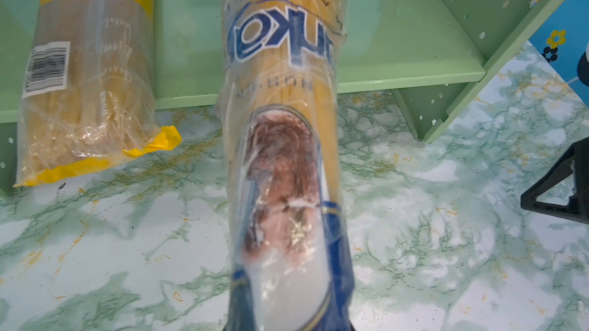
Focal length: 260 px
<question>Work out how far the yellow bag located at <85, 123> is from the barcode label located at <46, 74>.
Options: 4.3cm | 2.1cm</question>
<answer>4.3cm</answer>
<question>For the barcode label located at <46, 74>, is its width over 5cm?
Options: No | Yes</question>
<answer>No</answer>
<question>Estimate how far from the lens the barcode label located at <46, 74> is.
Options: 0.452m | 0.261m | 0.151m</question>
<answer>0.151m</answer>
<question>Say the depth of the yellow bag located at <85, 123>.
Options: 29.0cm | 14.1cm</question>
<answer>14.1cm</answer>
